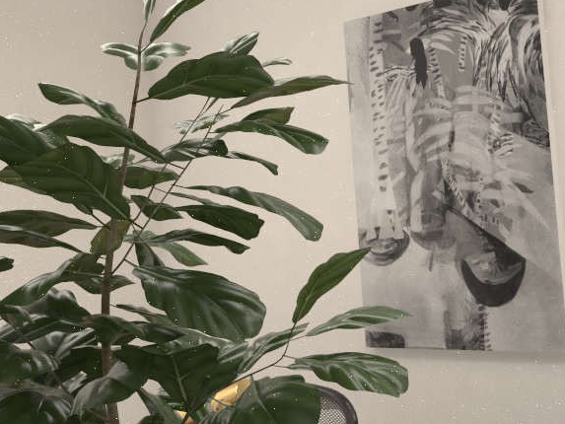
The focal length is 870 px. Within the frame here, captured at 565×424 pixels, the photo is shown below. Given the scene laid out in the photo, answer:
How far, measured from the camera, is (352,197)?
3235 mm

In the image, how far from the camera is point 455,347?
9.62ft

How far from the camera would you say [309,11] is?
132 inches

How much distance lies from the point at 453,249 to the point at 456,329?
264mm

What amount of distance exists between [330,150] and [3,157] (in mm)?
2582

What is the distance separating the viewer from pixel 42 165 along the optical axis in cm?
68

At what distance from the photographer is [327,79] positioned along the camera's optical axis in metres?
0.67

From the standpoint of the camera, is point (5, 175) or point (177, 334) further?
point (5, 175)

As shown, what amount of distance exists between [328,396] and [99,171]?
201cm

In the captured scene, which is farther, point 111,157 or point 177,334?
point 111,157

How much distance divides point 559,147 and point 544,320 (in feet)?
1.78

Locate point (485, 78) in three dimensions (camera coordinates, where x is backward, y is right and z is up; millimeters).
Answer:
(-2856, 664, 438)

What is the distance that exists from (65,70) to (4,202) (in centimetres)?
62

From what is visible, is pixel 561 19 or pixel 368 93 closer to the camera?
pixel 561 19

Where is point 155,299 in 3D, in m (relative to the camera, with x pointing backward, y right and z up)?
(-0.68, -0.10, -0.07)

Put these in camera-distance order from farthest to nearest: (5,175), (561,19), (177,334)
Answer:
(561,19) → (5,175) → (177,334)

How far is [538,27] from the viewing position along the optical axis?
2.74m

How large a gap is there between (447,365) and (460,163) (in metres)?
0.69

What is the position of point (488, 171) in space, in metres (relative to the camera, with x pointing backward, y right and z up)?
(-2.85, 0.67, 0.13)

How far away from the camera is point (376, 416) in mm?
3179

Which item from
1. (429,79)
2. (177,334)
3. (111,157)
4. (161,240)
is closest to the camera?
(177,334)

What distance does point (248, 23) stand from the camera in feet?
11.6

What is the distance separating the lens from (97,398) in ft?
2.16
